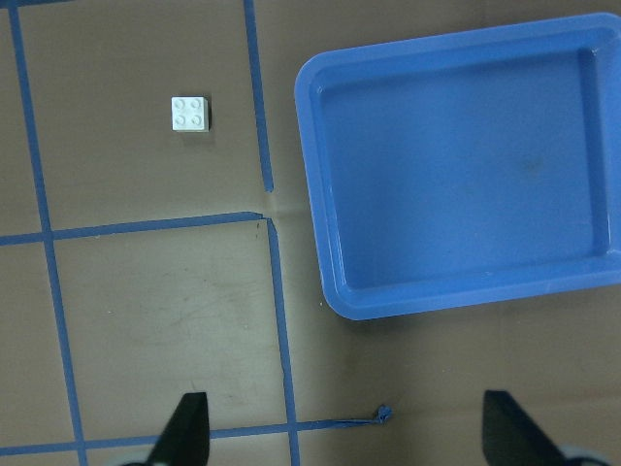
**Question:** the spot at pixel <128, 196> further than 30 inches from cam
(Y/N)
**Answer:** N

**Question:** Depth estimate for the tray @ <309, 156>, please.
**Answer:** 44 centimeters

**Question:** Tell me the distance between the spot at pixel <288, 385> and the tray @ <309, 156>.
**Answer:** 25 centimeters

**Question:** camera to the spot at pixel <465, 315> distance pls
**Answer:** 49 centimeters

